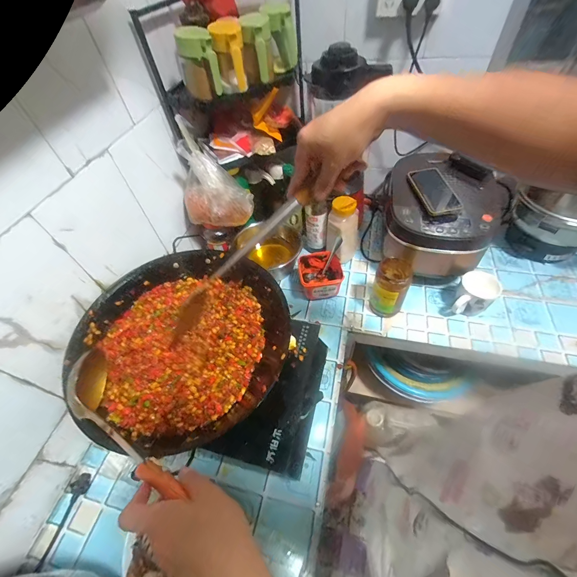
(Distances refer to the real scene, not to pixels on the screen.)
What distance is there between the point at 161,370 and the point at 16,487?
12.26 inches

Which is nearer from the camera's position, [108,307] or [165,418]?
[165,418]

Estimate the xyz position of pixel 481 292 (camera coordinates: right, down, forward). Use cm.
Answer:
(46.0, 1.0, 68.3)

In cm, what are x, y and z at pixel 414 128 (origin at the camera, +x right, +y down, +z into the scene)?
(12.3, -15.7, 28.2)

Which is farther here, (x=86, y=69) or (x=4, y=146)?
(x=86, y=69)

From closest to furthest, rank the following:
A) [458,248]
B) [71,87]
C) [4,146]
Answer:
[4,146], [71,87], [458,248]

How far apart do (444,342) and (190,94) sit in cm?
83.3

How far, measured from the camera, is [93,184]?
0.54m

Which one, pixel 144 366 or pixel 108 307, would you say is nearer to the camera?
pixel 144 366

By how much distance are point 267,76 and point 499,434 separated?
30.74 inches

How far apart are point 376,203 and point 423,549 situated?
3.089 feet

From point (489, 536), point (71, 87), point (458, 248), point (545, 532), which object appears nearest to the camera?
point (545, 532)

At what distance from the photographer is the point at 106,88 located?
0.54 m

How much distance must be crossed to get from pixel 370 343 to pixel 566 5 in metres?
0.86

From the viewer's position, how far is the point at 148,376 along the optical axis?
1.606 feet

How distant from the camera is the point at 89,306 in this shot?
1.852 ft

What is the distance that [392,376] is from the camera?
93.9 centimetres

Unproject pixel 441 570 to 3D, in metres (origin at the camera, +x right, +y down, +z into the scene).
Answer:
(0.126, 0.232, 0.237)

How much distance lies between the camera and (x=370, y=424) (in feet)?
3.21

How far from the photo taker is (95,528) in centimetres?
54.7

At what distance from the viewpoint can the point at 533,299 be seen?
75.4cm

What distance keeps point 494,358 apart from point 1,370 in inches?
37.29

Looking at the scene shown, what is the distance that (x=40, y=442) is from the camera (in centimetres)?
52.4
